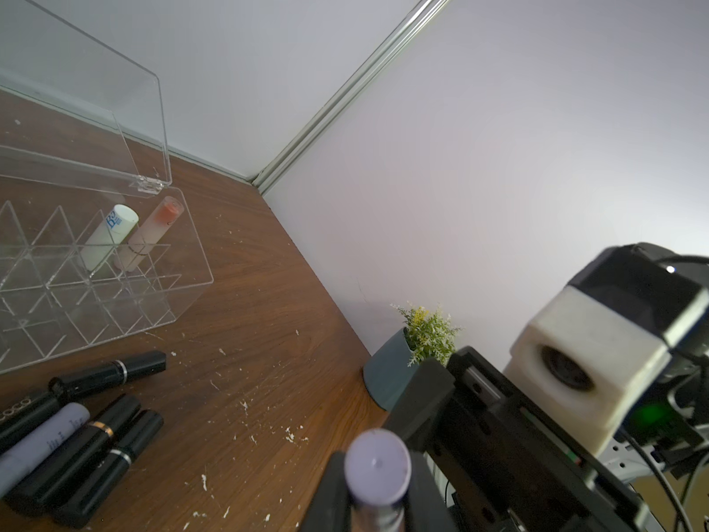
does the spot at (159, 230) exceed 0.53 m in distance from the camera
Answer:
No.
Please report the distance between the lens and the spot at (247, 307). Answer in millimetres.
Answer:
447 mm.
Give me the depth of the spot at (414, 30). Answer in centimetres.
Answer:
69.3 cm.
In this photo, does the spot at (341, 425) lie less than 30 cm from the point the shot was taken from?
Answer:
No.
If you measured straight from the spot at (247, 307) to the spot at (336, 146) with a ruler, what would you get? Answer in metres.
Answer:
0.473 m.
